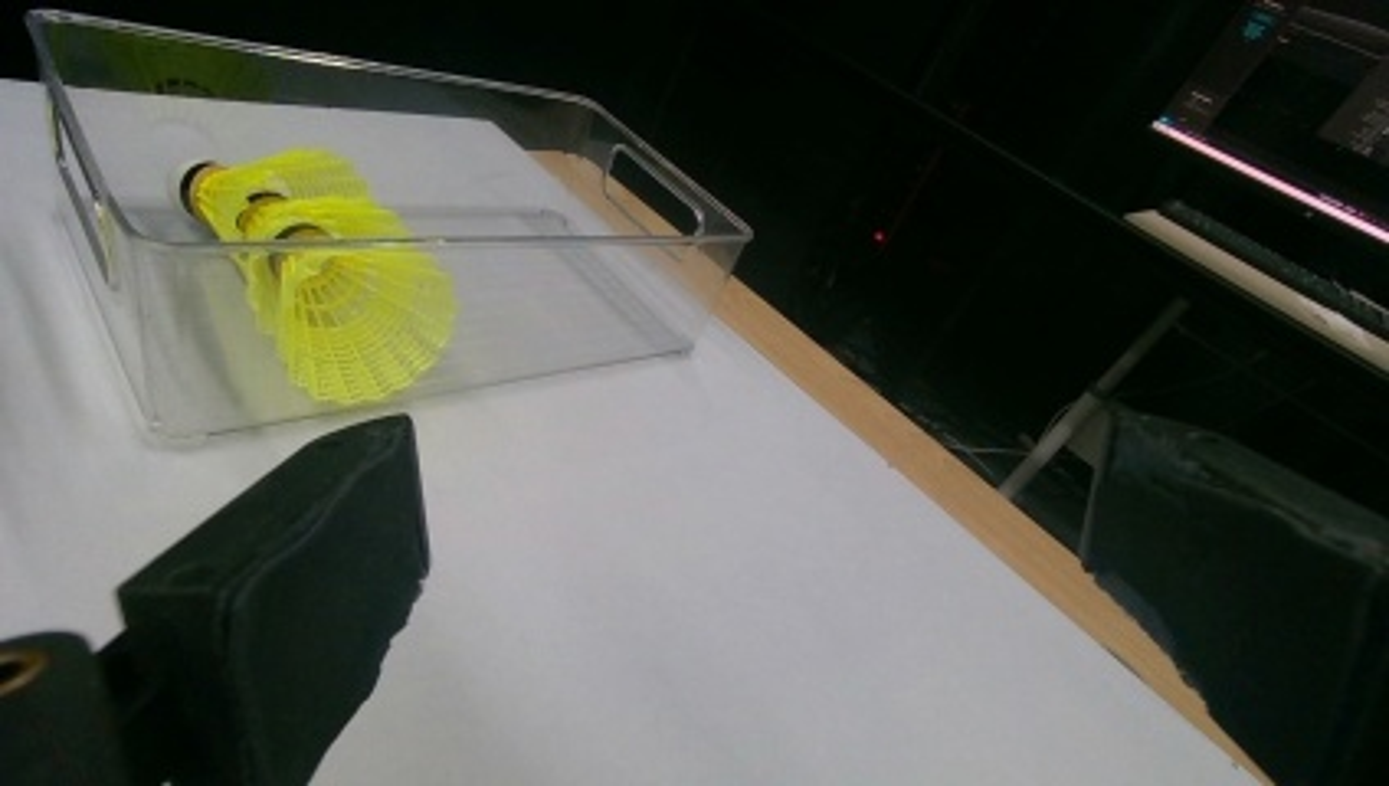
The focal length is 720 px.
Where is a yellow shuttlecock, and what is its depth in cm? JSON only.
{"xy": [348, 293], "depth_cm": 23.2}
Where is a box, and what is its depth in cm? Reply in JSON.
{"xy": [574, 240], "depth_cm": 27.9}
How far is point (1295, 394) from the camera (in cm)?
128.0
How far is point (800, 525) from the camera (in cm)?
32.4
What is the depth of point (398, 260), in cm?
23.3
